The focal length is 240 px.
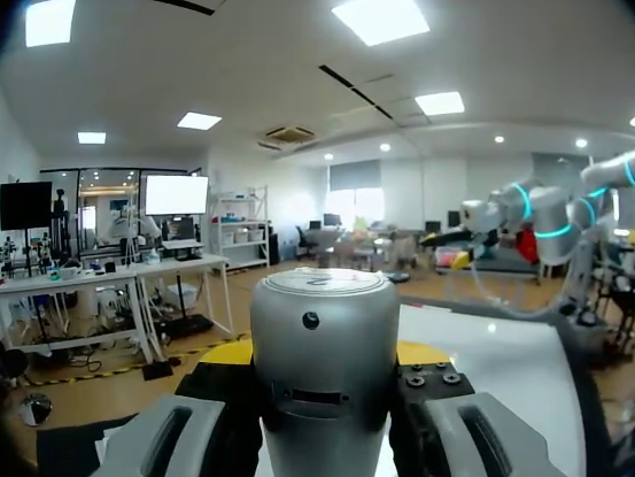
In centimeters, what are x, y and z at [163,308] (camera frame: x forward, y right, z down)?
(223.8, -171.8, 77.5)

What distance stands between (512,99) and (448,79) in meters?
1.037

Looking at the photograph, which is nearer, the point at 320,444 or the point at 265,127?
the point at 320,444

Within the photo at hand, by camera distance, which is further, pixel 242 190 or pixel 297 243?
pixel 297 243

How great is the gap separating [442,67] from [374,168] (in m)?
3.536

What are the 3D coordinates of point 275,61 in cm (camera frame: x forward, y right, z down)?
(193.9, -44.8, -176.3)

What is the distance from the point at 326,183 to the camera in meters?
6.582

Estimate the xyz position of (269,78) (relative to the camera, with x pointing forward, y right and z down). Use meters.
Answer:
(2.262, -0.561, -1.779)

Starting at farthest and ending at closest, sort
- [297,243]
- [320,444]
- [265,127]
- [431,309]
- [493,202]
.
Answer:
[297,243] → [265,127] → [431,309] → [493,202] → [320,444]

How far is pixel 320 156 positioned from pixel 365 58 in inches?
137.18

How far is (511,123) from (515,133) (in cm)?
42.0

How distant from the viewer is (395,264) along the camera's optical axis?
3.828 m

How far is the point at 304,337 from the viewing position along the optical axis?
0.067 m

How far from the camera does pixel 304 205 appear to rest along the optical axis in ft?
20.628

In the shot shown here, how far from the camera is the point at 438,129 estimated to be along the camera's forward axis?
3325 millimetres

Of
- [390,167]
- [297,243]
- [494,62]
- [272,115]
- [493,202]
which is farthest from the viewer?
[297,243]

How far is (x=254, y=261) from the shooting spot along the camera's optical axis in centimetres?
502.3

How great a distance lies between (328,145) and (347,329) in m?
4.904

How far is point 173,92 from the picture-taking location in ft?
7.200

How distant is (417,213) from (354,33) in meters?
4.035

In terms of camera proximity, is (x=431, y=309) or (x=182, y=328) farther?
(x=182, y=328)

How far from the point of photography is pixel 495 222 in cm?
44.5

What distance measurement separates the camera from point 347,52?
5.891ft
